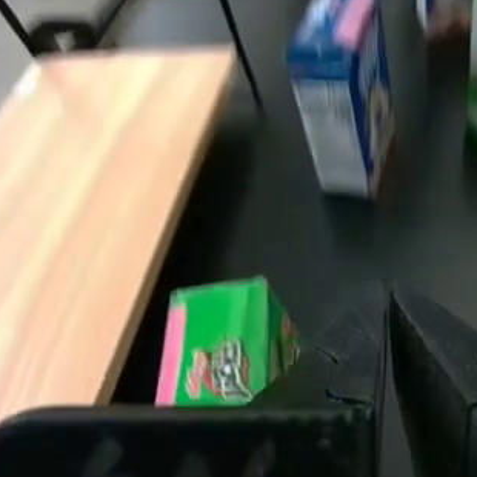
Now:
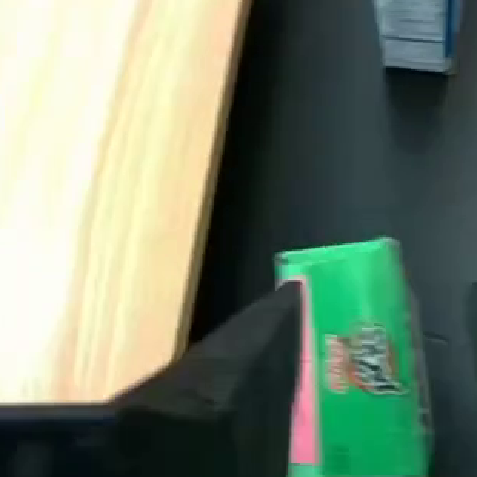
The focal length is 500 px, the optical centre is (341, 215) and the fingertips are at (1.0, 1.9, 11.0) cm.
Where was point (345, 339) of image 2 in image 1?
[210, 353]
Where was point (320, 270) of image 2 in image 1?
[200, 299]
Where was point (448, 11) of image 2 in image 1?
[362, 141]
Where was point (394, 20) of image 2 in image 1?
[321, 149]
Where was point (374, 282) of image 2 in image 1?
[246, 309]
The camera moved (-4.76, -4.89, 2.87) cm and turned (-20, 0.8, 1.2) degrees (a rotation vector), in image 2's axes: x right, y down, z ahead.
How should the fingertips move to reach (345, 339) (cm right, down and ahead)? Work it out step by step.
Same point in image 1: (210, 353)
Lens distortion: small
Corrected for the turn = (210, 353) rotated by (20, -0.8, -1.2) degrees = (208, 178)
Parallax in y = 178 - 339 = -161 px
Pixels from centre = 178 - 215 = -37 px
Depth = (focal length × move down - pixels from centre × move ahead) / parallax = (500 × (-4.89) - (-37) × 2.87) / (-161) = (-2445 - (-106.19)) / (-161) = -2338.81 / (-161) = 14.5 cm
Right of the camera = (x - centre x) × depth / focal length = (345 - 341) × 14.5 / 500 = 0.1 cm
Down from the camera = (y - centre y) × depth / focal length = (339 - 215) × 14.5 / 500 = 3.6 cm
From the fingertips = (right, down, depth) - fingertips = (0.1, 3.6, 14.5) - (1.0, 1.9, 11.0) = (-0.9, 1.7, 3.5) cm
Would closing now pinch that exact spot? no
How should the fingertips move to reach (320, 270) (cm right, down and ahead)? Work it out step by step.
Same point in image 1: (200, 299)
Lens distortion: small
Corrected for the turn = (200, 299) rotated by (20, -0.8, -1.2) degrees = (192, 126)
Parallax in y = 126 - 270 = -144 px
Pixels from centre = 126 - 215 = -89 px
Depth = (focal length × move down - pixels from centre × move ahead) / parallax = (500 × (-4.89) - (-89) × 2.87) / (-144) = (-2445 - (-255.43)) / (-144) = -2189.57 / (-144) = 15.2 cm
Right of the camera = (x - centre x) × depth / focal length = (320 - 341) × 15.2 / 500 = -0.6 cm
Down from the camera = (y - centre y) × depth / focal length = (270 - 215) × 15.2 / 500 = 1.7 cm
From the fingertips = (right, down, depth) - fingertips = (-0.6, 1.7, 15.2) - (1.0, 1.9, 11.0) = (-1.6, -0.2, 4.2) cm
Would closing now pinch that exact spot? no
